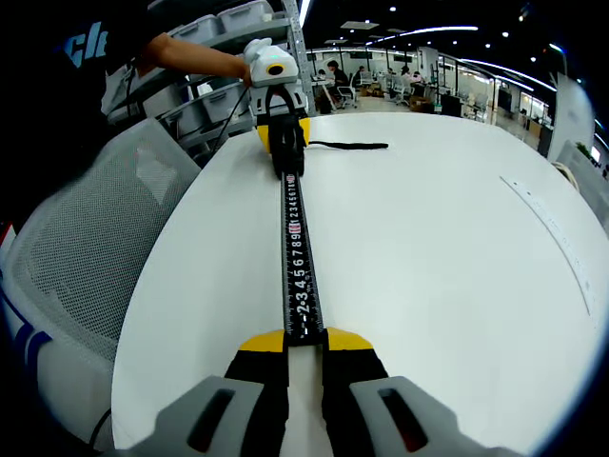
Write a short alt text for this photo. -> Tape measure stretched between two grippers
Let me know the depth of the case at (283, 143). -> approximately 24.4 centimeters
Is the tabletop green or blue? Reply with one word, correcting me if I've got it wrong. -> White
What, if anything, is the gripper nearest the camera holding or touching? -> It is holding the end of a black measuring tape with white numbers.
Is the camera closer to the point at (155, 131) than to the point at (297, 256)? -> no
